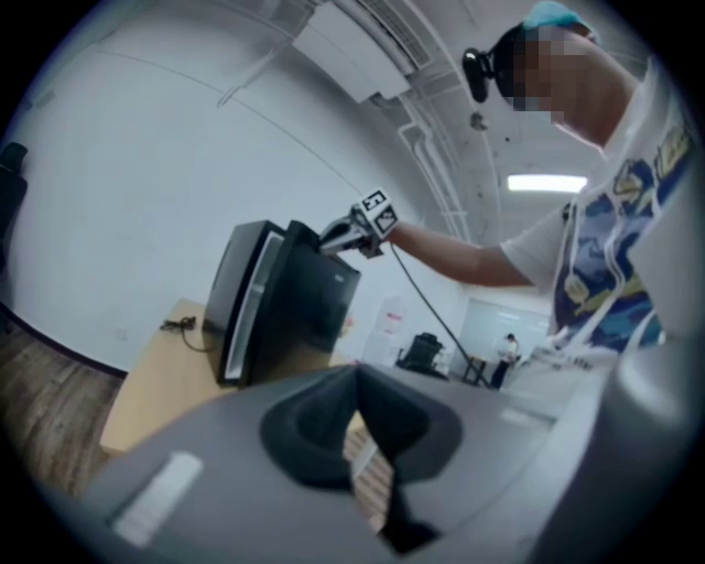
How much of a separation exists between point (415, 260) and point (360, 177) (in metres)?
1.40

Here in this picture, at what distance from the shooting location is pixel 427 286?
2.73 m

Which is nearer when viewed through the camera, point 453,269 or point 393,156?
point 453,269

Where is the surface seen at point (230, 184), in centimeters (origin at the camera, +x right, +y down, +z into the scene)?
(-81.8, -65.2, 86.5)

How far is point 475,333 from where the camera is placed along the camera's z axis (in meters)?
3.86

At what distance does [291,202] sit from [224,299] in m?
1.03

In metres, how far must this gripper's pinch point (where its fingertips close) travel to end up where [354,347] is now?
1.80

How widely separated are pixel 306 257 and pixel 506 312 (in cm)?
531.2

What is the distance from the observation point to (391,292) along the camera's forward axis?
208.0 centimetres

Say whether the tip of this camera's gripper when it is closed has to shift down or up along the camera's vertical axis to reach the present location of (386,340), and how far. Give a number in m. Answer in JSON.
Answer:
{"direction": "down", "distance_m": 0.603}

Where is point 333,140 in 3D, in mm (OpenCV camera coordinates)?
(-193, -1342, 1286)

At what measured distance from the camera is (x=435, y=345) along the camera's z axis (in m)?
2.40

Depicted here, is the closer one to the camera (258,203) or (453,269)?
(453,269)

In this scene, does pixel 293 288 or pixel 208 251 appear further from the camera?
pixel 208 251

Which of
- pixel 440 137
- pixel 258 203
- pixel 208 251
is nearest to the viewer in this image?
pixel 208 251

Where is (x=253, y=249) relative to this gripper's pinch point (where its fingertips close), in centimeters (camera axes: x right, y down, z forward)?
(-24.2, -13.0, 24.3)

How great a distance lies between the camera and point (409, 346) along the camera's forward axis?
2.60 m

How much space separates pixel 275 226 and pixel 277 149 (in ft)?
3.73

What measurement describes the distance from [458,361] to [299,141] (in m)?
5.45

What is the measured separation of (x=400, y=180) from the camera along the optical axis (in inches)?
78.21

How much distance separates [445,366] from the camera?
2.90 meters

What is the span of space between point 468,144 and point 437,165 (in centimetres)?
93.6

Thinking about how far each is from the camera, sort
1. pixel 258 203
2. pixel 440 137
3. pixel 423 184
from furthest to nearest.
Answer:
pixel 423 184, pixel 440 137, pixel 258 203

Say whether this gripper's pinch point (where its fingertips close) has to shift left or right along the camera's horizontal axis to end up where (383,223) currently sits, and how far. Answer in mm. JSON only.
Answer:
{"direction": "right", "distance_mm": 57}

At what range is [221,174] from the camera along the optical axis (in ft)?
2.66

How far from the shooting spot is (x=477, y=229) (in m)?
3.22

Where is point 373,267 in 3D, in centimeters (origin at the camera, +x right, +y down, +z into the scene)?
(22.5, -16.6, 182.4)
